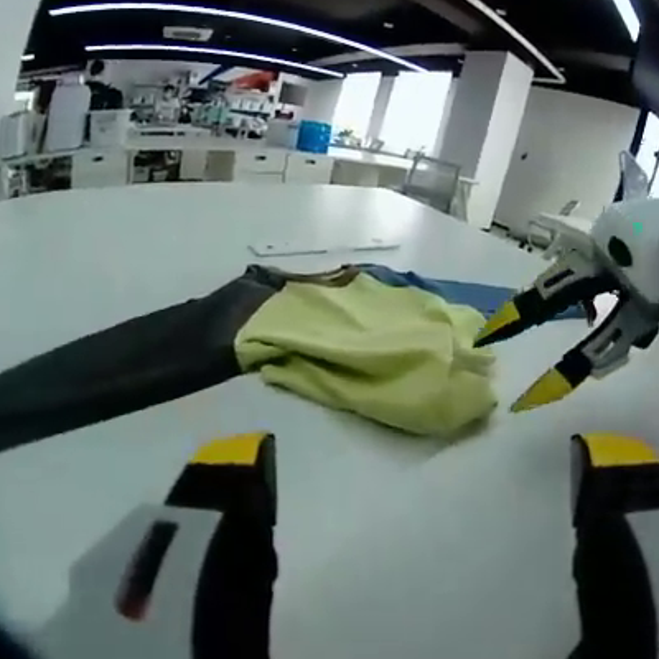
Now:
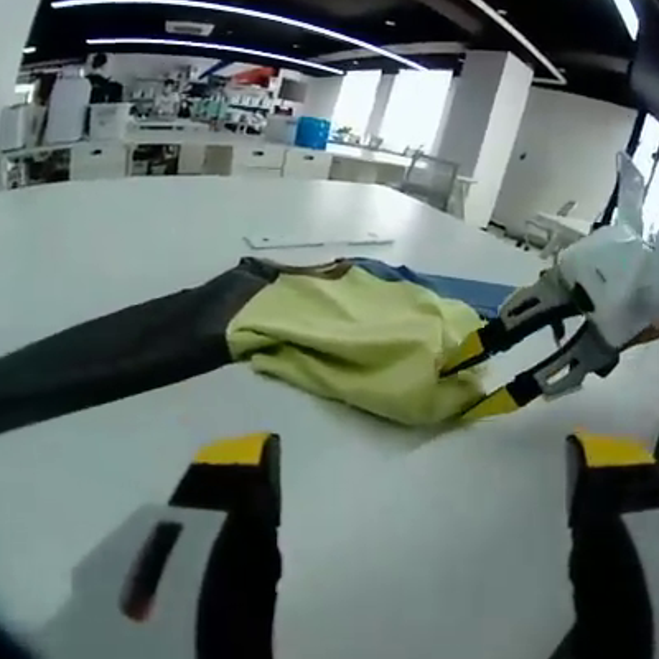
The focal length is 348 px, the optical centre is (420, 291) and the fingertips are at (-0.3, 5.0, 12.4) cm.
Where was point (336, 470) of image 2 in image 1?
[350, 482]
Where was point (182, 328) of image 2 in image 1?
[188, 341]
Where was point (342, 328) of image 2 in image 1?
[350, 338]
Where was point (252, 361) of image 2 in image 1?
[262, 372]
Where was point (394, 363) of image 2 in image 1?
[405, 373]
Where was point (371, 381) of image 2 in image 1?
[382, 391]
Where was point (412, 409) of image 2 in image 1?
[425, 418]
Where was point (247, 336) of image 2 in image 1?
[256, 347]
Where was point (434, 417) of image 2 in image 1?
[447, 426]
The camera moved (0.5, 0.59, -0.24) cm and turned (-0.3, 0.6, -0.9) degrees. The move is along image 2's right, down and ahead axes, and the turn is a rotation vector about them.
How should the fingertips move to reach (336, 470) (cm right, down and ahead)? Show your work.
In image 1: (350, 482)
Lens distortion: too large to triangulate
Estimated depth ≈ 20.5 cm
Right of the camera ≈ -5.6 cm
Down from the camera ≈ 11.9 cm
From the fingertips = (right, down, depth) − fingertips = (-5.6, 11.9, 20.5) − (-0.3, 5.0, 12.4) = (-5.3, 6.9, 8.1) cm
Would the fingertips close on that exact spot? no
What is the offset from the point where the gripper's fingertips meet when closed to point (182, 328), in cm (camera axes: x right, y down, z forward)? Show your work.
In image 1: (188, 341)
Lens distortion: too large to triangulate
Estimated depth ≈ 26.9 cm
Right of the camera ≈ -22.4 cm
Down from the camera ≈ 3.5 cm
From the fingertips = (right, down, depth) − fingertips = (-22.4, 3.5, 26.9) − (-0.3, 5.0, 12.4) = (-22.1, -1.5, 14.5) cm
Would the fingertips close on that exact spot? no
